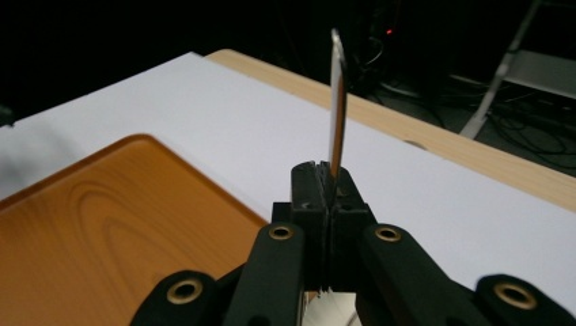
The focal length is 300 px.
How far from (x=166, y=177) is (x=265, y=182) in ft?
0.447

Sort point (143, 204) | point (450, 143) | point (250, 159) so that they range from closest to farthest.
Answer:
point (143, 204)
point (250, 159)
point (450, 143)

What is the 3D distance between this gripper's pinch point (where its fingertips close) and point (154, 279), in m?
0.258

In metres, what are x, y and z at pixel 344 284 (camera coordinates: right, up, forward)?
(0.015, -0.032, 0.078)

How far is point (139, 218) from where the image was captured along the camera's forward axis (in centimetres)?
35.3

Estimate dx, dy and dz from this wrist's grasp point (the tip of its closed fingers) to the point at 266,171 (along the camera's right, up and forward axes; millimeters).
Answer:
(-37, -6, 288)

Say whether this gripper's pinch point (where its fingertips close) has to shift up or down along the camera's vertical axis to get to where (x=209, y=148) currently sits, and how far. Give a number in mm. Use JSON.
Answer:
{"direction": "up", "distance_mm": 28}

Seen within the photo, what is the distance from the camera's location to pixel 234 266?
30.1 cm

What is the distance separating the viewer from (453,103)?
162.0cm

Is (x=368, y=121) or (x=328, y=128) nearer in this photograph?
(x=328, y=128)

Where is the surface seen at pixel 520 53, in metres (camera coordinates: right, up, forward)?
(1.001, 0.469, 1.256)

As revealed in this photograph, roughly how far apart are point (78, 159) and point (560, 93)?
1.589 metres

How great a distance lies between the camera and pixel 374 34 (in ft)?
5.080

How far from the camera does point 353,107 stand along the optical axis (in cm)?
53.7

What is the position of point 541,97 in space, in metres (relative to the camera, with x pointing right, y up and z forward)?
(1.371, 0.355, 1.583)

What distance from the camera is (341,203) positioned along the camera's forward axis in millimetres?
80

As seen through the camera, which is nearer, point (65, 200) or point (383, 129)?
point (65, 200)

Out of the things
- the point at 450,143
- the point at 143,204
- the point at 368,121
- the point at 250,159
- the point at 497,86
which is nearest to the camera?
the point at 143,204

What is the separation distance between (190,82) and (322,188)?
0.569m

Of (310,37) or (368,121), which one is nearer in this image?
(368,121)

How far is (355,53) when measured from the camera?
1474mm

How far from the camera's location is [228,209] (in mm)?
353

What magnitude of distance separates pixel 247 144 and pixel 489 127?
1.506 m

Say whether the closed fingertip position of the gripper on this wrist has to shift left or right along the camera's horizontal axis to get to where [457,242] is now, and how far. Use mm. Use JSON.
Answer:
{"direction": "right", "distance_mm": 173}

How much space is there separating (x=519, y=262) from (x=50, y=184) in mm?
569

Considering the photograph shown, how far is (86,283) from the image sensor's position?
0.297 m

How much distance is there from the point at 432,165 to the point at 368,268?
0.378 m
